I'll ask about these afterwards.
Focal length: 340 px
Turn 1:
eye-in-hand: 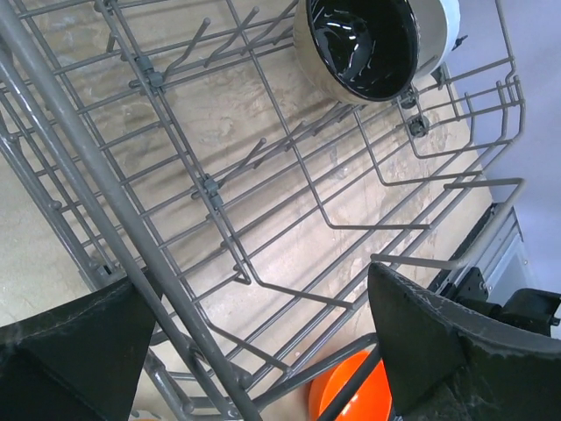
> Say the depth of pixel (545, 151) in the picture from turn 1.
24.4 in
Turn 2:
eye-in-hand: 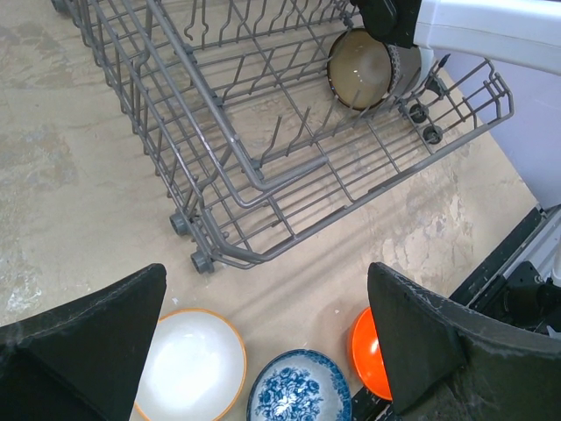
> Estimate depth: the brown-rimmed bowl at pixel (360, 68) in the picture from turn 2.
19.7 in
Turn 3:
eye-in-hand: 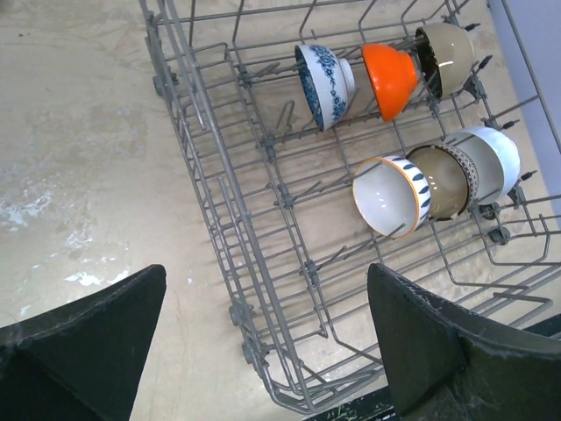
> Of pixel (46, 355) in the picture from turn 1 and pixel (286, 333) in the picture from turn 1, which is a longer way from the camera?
pixel (286, 333) in the picture from turn 1
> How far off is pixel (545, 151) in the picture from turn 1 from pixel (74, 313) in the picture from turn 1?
30.1 in
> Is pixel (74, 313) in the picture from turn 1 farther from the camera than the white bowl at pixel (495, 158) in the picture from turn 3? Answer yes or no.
no
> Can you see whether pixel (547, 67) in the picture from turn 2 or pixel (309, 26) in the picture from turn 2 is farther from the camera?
pixel (309, 26) in the picture from turn 2
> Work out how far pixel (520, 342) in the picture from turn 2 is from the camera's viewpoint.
2.5 in
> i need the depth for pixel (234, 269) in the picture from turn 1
13.9 in
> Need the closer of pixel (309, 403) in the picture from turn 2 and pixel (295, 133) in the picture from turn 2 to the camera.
pixel (309, 403) in the picture from turn 2
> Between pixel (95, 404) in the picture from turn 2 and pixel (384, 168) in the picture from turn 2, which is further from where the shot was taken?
pixel (384, 168) in the picture from turn 2
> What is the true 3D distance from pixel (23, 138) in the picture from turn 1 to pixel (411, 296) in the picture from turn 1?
11.8 in
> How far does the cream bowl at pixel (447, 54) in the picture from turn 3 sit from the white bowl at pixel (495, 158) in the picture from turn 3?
6.4 in
